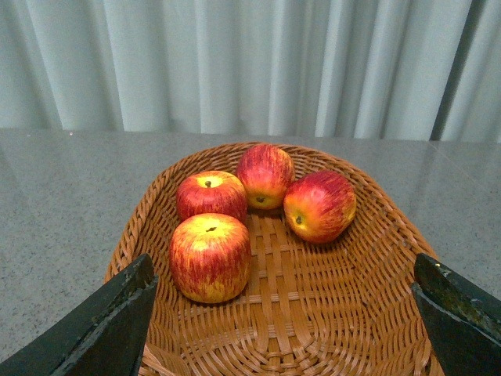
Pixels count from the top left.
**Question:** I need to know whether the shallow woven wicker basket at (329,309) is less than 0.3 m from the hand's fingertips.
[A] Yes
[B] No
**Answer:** [A] Yes

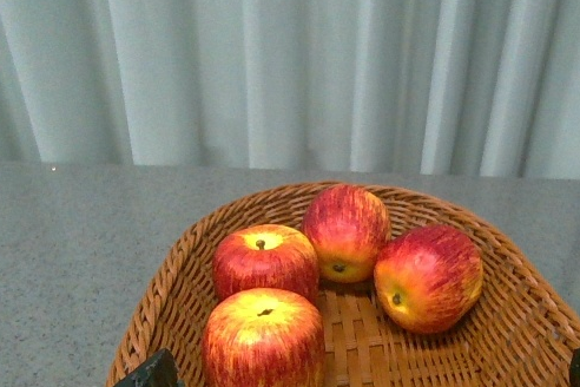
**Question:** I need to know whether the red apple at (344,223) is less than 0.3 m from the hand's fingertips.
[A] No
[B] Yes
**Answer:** [B] Yes

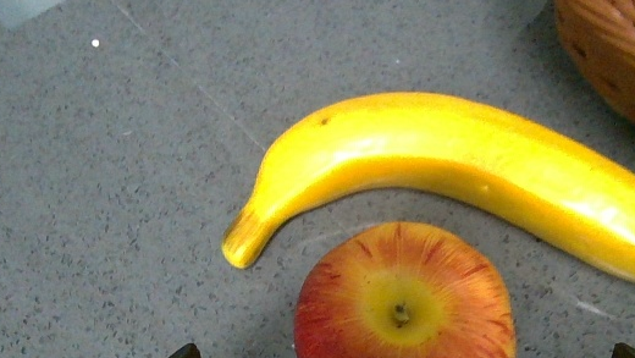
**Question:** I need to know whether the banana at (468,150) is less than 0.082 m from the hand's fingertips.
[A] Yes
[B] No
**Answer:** [B] No

